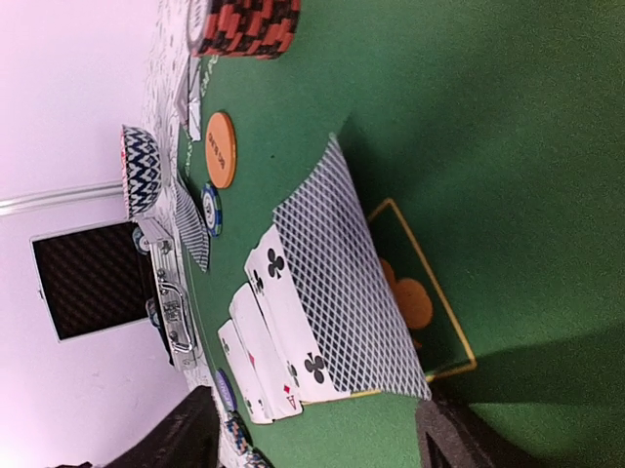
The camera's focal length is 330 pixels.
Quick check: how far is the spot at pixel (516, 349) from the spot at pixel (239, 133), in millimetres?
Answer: The straight-line distance between the spot at pixel (516, 349) and the spot at pixel (239, 133) is 166 mm.
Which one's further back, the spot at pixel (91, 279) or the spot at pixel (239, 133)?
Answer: Comparing how far the spot at pixel (91, 279) and the spot at pixel (239, 133) are from the camera, the farther is the spot at pixel (91, 279).
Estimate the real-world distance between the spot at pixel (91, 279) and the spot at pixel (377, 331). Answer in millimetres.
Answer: The segment joining the spot at pixel (91, 279) and the spot at pixel (377, 331) has a length of 600 mm.
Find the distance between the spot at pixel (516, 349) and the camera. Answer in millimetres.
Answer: From where the picture was taken, the spot at pixel (516, 349) is about 68 mm away.
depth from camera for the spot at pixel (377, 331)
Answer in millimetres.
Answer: The camera sees the spot at pixel (377, 331) at a depth of 105 mm.
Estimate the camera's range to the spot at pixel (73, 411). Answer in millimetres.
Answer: The spot at pixel (73, 411) has a depth from the camera of 521 mm.
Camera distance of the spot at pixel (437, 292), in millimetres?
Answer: The spot at pixel (437, 292) has a depth from the camera of 87 mm.
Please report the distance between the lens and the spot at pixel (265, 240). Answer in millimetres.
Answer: The camera sees the spot at pixel (265, 240) at a depth of 164 mm.
